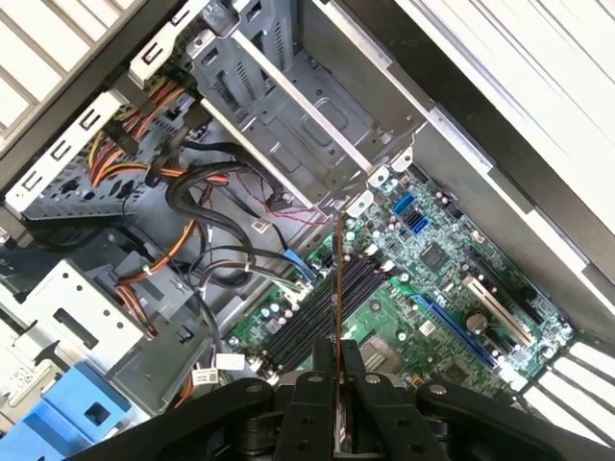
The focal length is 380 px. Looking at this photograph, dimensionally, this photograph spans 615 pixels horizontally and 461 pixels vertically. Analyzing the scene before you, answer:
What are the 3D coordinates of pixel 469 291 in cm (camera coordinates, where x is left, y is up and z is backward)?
(-15.4, -5.5, -36.2)

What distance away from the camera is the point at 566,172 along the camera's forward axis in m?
0.365

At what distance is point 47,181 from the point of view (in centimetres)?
19.8

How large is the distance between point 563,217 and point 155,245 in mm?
280

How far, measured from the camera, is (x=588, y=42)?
0.354 meters

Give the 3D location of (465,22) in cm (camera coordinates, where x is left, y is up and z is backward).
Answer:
(-14.7, 19.9, -35.2)

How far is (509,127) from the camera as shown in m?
0.193

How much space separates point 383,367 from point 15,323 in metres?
0.295

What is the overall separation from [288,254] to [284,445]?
0.263 metres

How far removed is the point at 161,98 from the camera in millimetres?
210

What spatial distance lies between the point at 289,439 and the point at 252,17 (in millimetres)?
220

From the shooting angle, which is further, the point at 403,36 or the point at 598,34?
the point at 598,34

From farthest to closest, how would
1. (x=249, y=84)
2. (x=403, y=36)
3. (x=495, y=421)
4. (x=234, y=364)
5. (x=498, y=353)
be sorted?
(x=498, y=353) → (x=234, y=364) → (x=249, y=84) → (x=403, y=36) → (x=495, y=421)

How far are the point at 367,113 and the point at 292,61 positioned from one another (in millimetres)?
83

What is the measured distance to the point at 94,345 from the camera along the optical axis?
213mm

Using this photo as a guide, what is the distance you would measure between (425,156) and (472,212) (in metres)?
0.071

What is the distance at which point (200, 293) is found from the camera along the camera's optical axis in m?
0.326

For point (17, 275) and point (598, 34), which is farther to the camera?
point (598, 34)

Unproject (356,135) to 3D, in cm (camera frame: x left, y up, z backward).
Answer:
(-4.6, 9.4, -36.2)

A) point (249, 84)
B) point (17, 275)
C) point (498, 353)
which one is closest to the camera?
point (17, 275)

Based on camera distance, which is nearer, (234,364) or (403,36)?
(403,36)

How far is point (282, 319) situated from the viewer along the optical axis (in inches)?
13.80

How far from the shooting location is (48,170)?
0.647 feet
